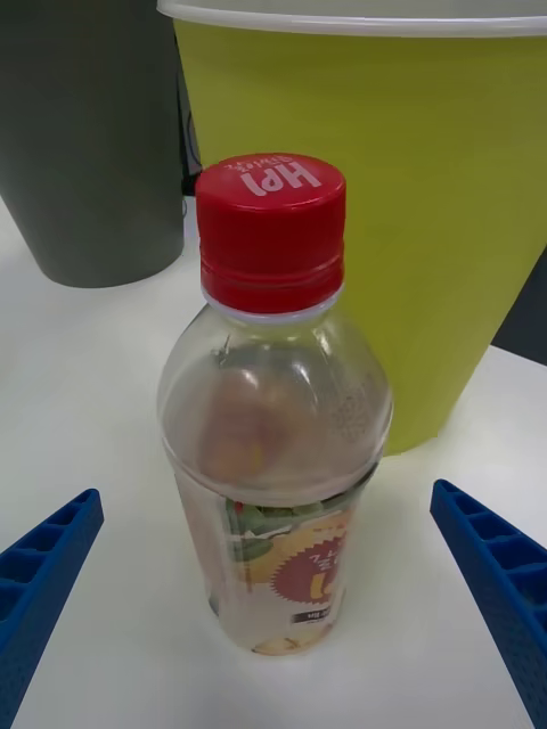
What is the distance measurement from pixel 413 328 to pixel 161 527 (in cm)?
17.8

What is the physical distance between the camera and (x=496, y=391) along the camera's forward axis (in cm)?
32.8

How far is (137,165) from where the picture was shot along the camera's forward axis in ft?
1.24

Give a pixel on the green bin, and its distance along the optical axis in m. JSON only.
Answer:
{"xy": [433, 205], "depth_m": 0.160}

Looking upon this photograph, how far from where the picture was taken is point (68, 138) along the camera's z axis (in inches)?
13.33

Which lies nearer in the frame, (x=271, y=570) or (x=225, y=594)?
(x=271, y=570)

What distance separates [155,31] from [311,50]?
0.884 ft

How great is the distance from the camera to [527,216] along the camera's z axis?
169 millimetres

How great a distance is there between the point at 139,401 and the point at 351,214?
0.23 meters

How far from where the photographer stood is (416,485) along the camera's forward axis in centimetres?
27.4

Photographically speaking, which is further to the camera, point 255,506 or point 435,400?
point 435,400

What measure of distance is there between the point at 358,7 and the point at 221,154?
0.550 feet

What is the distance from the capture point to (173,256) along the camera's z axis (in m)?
0.47

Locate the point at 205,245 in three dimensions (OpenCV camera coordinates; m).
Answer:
(-0.013, -0.024, 0.089)

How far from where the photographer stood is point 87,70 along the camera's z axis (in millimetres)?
310

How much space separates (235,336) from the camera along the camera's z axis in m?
0.10

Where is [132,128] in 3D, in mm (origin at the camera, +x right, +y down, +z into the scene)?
(-109, -192, 355)

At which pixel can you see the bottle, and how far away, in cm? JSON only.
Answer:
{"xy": [275, 420], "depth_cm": 10.2}

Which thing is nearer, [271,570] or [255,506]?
[255,506]
